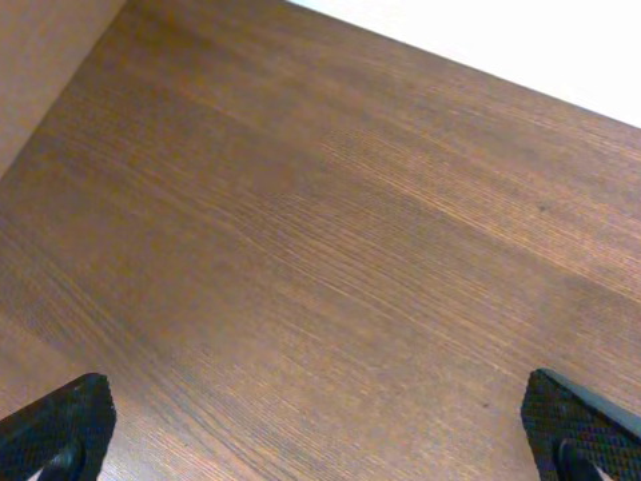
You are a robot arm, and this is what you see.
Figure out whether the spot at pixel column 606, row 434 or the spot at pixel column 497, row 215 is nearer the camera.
The spot at pixel column 606, row 434.
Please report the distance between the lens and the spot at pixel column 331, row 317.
378 millimetres.
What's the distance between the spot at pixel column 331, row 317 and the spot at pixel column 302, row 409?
80 millimetres.
